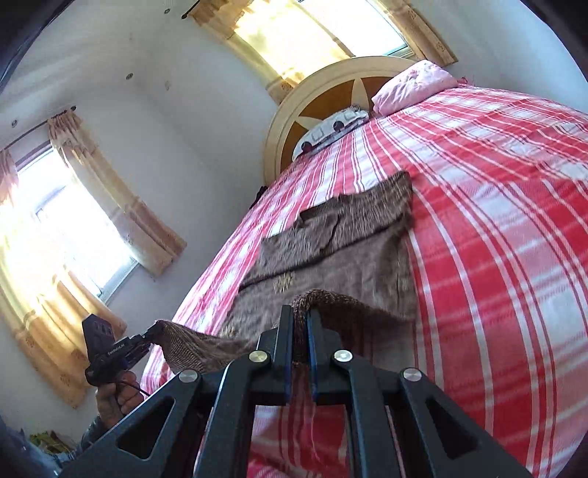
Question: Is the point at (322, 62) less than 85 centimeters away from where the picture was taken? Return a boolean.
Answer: false

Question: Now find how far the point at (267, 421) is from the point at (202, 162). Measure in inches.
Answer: 98.4 inches

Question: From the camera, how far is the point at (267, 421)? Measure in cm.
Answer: 20.7 centimeters

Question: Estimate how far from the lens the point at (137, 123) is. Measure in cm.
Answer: 160.6 centimeters

